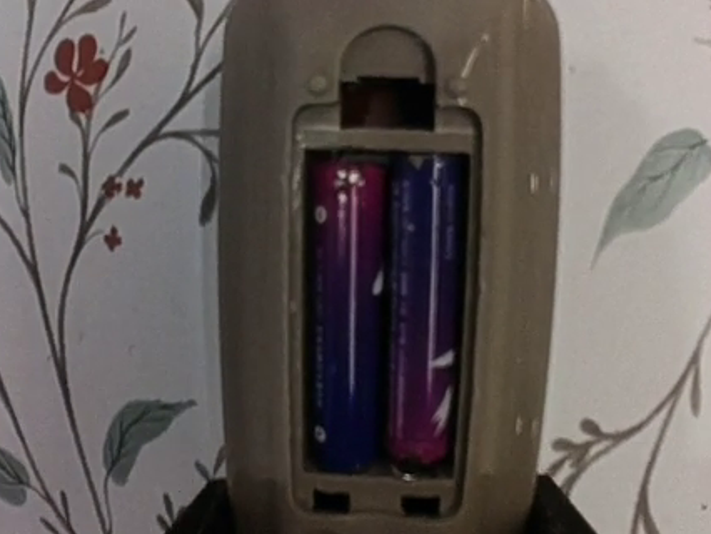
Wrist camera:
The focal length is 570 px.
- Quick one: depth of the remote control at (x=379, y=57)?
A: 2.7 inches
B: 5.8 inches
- A
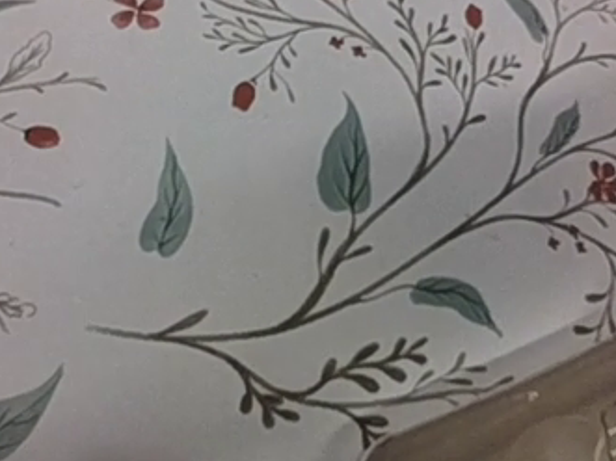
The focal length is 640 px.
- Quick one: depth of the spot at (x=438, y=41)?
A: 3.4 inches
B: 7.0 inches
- B
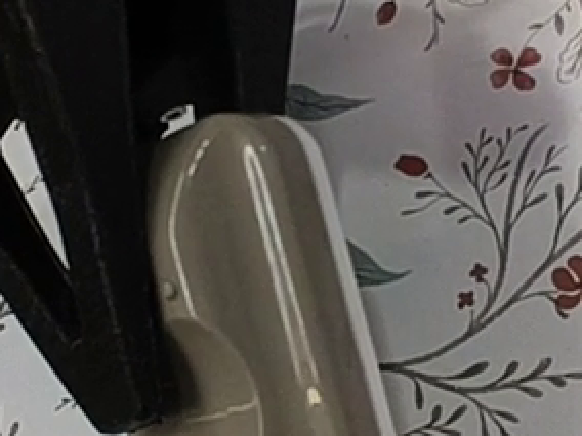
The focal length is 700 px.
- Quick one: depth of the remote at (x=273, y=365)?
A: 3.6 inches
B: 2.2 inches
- A
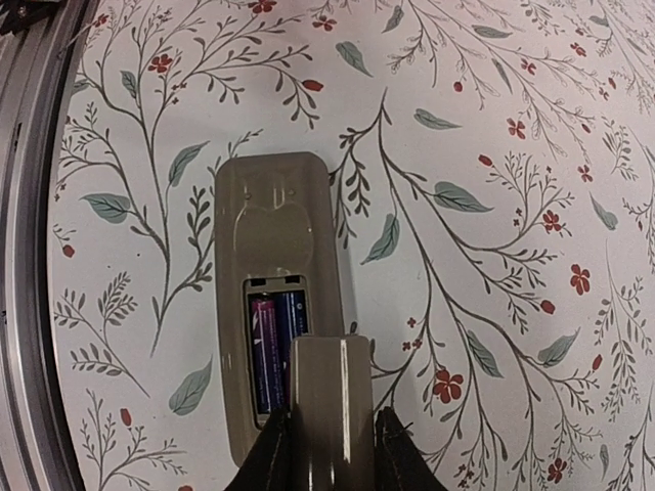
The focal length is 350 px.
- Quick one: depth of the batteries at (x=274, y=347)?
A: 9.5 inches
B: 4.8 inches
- B
